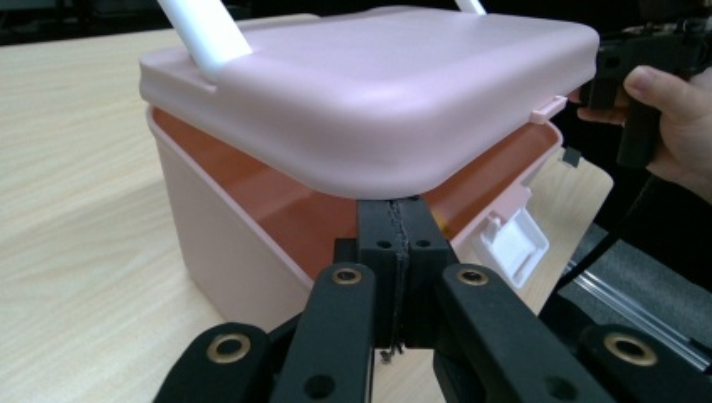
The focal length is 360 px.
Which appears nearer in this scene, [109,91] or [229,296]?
[229,296]

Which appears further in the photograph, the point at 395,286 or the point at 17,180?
the point at 17,180

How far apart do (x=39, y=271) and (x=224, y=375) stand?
0.866ft

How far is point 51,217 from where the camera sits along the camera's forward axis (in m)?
0.27

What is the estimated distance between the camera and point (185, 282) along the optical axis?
0.25 metres

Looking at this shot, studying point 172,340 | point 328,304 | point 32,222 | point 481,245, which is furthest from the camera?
point 32,222

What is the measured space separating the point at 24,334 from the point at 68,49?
15.07 inches

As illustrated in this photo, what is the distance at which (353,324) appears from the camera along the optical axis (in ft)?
0.19

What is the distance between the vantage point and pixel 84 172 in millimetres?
304

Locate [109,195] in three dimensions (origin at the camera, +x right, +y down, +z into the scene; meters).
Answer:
(-0.197, -0.004, 0.291)

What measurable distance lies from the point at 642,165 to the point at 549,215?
0.10m

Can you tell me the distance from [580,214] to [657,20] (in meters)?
0.20

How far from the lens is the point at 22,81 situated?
37.6 cm

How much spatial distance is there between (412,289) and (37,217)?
0.31 metres

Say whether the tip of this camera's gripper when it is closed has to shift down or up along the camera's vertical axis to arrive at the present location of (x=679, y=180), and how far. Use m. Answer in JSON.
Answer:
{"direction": "up", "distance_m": 0.024}

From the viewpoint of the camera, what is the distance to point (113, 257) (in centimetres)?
25.3

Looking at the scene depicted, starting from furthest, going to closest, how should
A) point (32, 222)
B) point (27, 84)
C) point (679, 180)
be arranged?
point (27, 84)
point (679, 180)
point (32, 222)

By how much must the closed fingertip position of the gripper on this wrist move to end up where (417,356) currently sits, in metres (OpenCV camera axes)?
(0.031, 0.098, 0.129)

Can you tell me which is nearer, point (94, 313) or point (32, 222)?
point (94, 313)

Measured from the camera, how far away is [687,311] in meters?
1.16

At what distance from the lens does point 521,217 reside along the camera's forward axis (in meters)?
0.19

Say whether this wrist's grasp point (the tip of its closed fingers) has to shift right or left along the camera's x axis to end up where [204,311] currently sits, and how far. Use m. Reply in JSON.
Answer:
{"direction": "left", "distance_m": 0.110}

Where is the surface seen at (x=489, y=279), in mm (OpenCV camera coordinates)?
(26, 15, 71)

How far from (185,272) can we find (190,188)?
0.12m

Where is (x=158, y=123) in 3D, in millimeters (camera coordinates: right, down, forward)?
(-94, -37, 174)

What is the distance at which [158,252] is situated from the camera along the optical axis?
26.3 cm

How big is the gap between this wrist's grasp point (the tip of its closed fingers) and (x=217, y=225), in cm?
8.4
